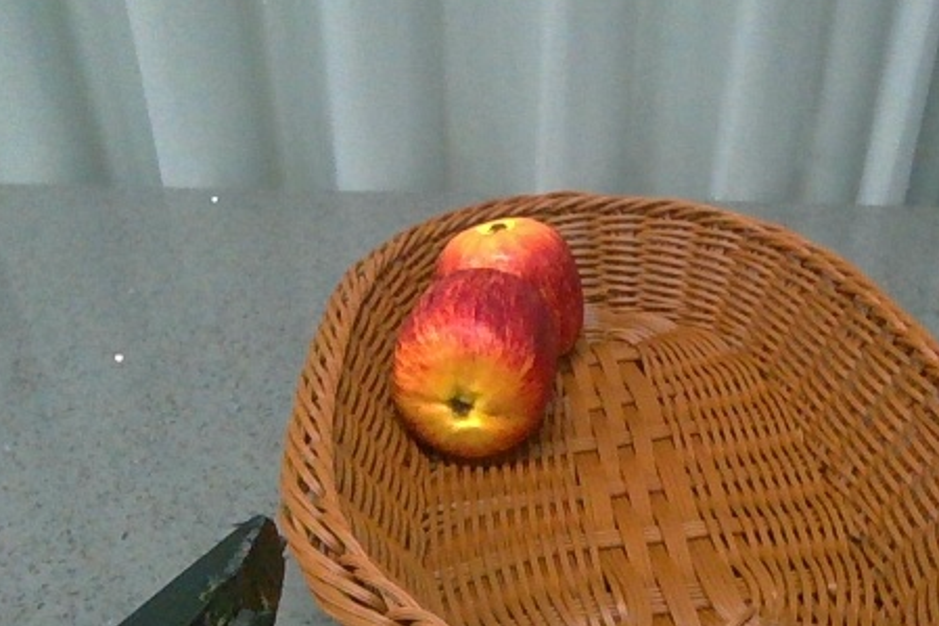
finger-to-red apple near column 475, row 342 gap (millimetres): 214
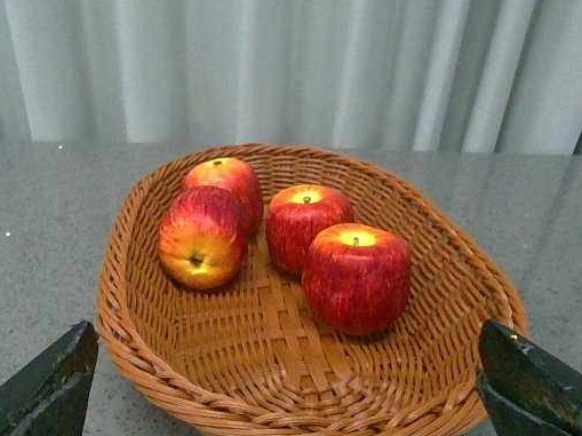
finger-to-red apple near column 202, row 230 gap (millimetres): 213
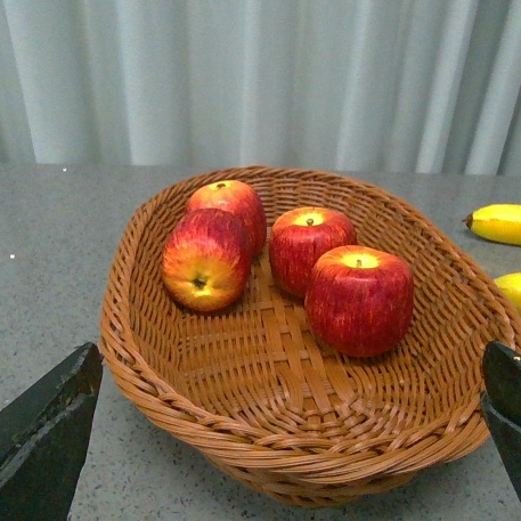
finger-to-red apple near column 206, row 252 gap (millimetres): 213
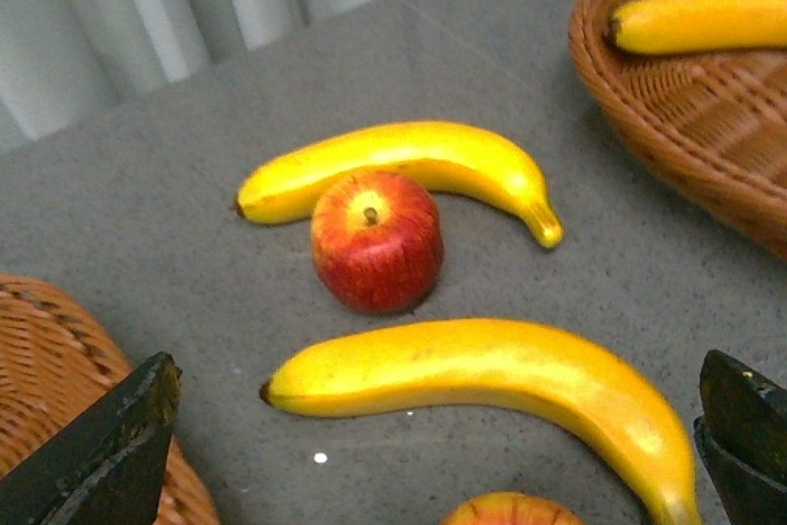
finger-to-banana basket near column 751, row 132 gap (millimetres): 368
